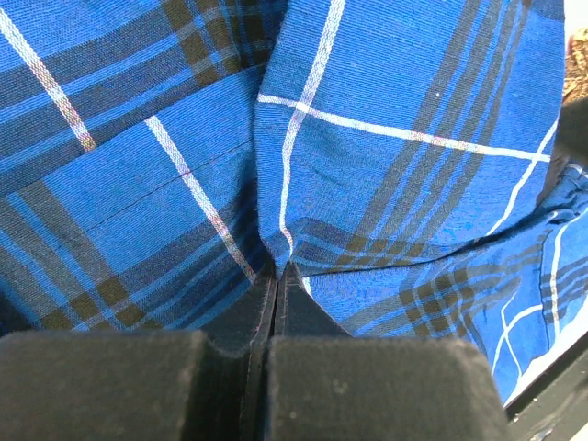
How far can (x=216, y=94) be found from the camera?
4.15 inches

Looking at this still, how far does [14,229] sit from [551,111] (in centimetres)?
18.7

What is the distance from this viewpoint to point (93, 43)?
0.091 metres

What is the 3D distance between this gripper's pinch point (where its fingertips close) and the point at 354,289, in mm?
35

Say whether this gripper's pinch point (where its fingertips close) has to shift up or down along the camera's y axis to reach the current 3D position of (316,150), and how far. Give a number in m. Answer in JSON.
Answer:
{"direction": "up", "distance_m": 0.043}

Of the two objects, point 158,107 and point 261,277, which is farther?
point 261,277

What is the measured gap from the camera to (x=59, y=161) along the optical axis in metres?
0.096

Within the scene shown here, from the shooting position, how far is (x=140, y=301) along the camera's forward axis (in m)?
0.117

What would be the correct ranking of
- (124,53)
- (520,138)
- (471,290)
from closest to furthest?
(124,53)
(520,138)
(471,290)

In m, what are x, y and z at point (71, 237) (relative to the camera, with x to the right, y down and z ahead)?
(-0.064, 0.004, 0.102)

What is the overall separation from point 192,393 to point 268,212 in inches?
3.44

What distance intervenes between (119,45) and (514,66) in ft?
0.431

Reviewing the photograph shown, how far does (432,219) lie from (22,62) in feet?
0.465

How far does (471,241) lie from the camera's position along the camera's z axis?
7.19 inches

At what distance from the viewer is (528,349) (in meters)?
0.246

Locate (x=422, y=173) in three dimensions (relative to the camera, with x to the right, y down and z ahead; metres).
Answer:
(0.047, -0.019, 0.133)

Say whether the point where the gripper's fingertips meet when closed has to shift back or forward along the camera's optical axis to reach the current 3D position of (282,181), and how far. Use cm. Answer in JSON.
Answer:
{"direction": "back", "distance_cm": 3.0}

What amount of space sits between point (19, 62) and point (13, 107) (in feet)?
0.036

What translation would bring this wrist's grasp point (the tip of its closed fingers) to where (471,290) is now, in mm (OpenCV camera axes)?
(103, 18, 49)

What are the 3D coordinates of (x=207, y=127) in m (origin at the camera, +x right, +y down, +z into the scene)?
(-0.027, -0.029, 0.107)

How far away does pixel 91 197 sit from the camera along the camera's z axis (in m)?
0.101

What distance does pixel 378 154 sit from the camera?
0.405ft

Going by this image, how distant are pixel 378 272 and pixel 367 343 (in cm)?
13.2

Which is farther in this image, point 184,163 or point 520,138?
point 520,138

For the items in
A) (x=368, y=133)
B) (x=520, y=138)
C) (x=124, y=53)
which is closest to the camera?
(x=124, y=53)

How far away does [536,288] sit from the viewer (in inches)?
9.28

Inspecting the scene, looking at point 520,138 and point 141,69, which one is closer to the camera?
point 141,69
